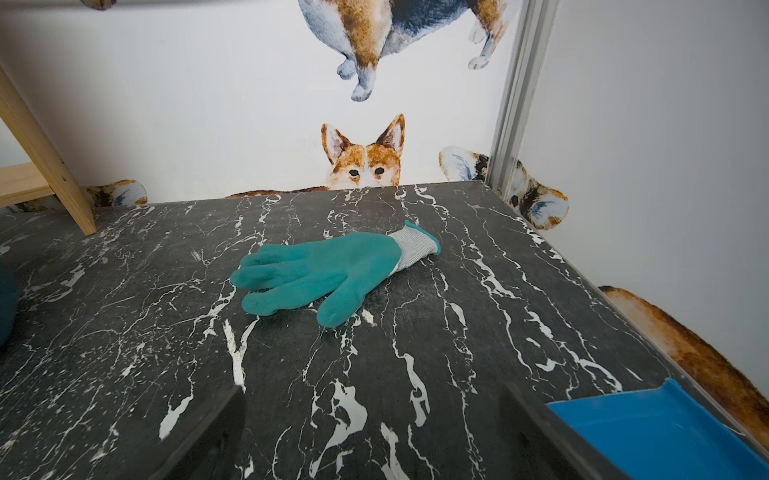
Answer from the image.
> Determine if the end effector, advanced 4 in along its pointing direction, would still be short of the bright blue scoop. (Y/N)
N
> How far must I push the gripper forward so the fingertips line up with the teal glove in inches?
7.0 in
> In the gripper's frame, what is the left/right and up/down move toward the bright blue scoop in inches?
7.2 in to the right; 3.8 in down
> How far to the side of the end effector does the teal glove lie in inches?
1.9 in to the left
